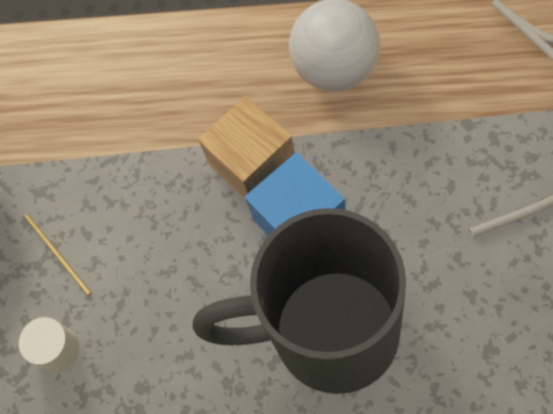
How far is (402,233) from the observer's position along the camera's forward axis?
1.677ft

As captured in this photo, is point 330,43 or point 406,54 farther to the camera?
point 406,54

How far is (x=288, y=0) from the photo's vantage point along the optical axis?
170.1 cm

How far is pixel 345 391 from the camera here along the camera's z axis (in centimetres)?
47.3

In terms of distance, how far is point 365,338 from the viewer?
1.598ft

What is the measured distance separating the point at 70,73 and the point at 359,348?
0.305 meters

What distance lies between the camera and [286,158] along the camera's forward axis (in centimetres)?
51.6

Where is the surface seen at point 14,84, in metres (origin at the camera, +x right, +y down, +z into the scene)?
(-0.178, -0.083, 0.580)

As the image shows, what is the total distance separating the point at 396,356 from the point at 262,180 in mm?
130

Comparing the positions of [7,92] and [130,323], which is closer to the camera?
[130,323]

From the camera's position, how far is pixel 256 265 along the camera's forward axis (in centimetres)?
40.2

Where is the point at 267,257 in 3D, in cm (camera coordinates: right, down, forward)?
(-0.4, 2.5, 41.4)

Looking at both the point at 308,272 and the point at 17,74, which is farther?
the point at 17,74

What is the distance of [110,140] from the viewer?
55.7cm

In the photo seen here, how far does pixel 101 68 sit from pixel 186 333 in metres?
0.195

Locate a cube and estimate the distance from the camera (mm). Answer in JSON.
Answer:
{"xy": [246, 146], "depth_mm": 499}

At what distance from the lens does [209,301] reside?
1.671 feet

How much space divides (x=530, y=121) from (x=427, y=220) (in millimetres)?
92
